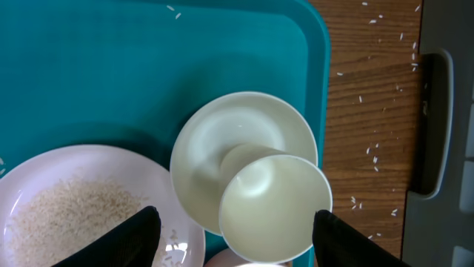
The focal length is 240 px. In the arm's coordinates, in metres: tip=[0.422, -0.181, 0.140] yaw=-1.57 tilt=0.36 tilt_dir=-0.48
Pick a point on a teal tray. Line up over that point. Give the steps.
Teal tray: at (112, 67)
Going straight down, the gripper lands at: (212, 150)
Offset right in the picture: about -0.085 m
Offset up in the picture: about 0.073 m
Picture right, in the arm's axes = (cos(yaw), sin(yaw)) = (cos(-1.57), sin(-1.57)) = (0.001, -1.000)
Picture up, in the arm's axes = (-sin(yaw), cos(yaw)) = (1.000, 0.001)
Move = offset right * picture right + offset up * picture up = -0.085 * (0.001, -1.000) + 0.073 * (1.000, 0.001) = (0.073, 0.085) m
Target = tip + move = (0.422, -0.181) + (0.073, 0.085) = (0.495, -0.096) m
Length of the move = sqrt(0.073^2 + 0.085^2) = 0.112 m
Already lined up (within 0.02 m)? 0.112 >= 0.02, so no
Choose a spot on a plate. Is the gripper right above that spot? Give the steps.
Plate: at (91, 162)
Going straight down, the gripper lands at: (212, 150)
Offset right in the picture: about -0.105 m
Offset up in the picture: about -0.009 m
Picture right, in the arm's axes = (cos(yaw), sin(yaw)) = (cos(-1.57), sin(-1.57)) = (0.001, -1.000)
Picture up, in the arm's axes = (-sin(yaw), cos(yaw)) = (1.000, 0.001)
Move = offset right * picture right + offset up * picture up = -0.105 * (0.001, -1.000) + (-0.009) * (1.000, 0.001) = (-0.009, 0.105) m
Target = tip + move = (0.422, -0.181) + (-0.009, 0.105) = (0.413, -0.076) m
Length of the move = sqrt((-0.009)^2 + 0.105^2) = 0.105 m
Lined up (within 0.02 m)? 0.105 >= 0.02, so no
